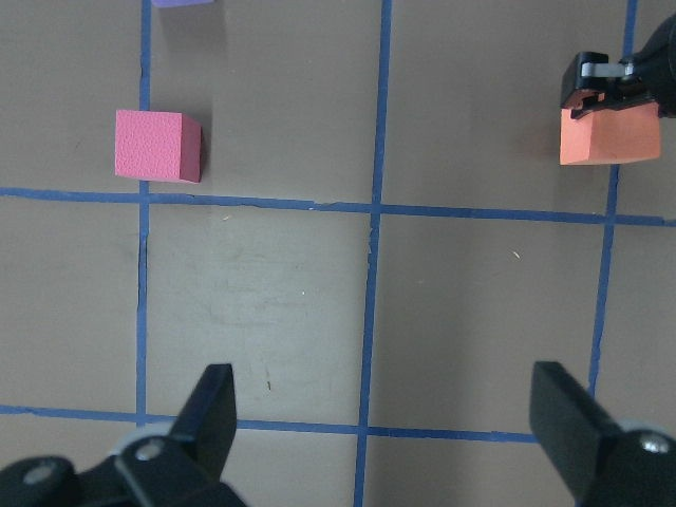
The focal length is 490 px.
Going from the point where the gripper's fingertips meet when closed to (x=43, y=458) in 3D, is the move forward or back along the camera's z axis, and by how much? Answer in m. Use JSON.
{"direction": "back", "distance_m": 0.063}

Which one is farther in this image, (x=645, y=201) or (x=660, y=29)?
(x=645, y=201)

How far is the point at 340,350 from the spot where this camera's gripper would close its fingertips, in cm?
37.0

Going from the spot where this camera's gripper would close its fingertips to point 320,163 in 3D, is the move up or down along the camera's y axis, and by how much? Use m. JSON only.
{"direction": "up", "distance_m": 0.129}

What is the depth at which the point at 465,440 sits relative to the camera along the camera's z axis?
53.1cm

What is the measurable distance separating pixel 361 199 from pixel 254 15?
0.21 m

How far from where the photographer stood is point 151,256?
51.6 cm

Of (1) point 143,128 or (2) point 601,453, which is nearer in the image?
(2) point 601,453

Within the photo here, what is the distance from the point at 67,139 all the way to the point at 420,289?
0.40 m

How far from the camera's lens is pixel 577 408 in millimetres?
115

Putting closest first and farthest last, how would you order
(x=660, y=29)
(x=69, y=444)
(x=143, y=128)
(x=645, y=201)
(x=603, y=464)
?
(x=603, y=464)
(x=660, y=29)
(x=143, y=128)
(x=645, y=201)
(x=69, y=444)

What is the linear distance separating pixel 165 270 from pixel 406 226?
0.838ft

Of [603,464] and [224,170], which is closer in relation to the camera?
[603,464]

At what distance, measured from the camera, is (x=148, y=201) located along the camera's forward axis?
510 mm

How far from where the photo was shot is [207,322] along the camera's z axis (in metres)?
0.52

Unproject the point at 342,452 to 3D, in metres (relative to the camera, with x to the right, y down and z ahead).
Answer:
(-0.004, 0.217, 0.534)

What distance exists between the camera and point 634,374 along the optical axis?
1.711ft

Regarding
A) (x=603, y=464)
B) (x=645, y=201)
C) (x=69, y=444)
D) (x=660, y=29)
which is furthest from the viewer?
(x=69, y=444)

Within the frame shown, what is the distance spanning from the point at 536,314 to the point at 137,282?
1.373 feet

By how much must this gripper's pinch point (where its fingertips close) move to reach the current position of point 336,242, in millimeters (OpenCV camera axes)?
(-22, -48, 352)

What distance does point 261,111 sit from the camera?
0.50 metres

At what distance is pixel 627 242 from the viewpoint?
507 millimetres

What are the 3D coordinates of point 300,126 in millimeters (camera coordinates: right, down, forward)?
(-47, -127, 500)

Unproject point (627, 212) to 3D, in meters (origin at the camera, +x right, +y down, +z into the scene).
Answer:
(0.287, -0.040, 0.504)

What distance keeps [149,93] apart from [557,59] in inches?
16.13

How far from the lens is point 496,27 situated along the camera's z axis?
1.599 ft

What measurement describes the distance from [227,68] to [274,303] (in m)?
0.24
